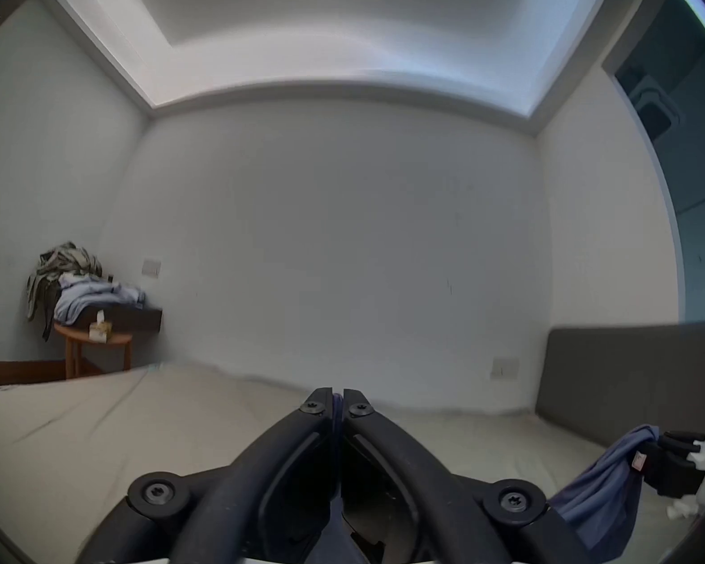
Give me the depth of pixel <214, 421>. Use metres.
0.67 meters
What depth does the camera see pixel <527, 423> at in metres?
0.95 meters
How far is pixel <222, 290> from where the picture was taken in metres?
1.30 meters
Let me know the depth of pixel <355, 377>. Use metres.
1.21 meters
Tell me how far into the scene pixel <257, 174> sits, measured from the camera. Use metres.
1.39 meters
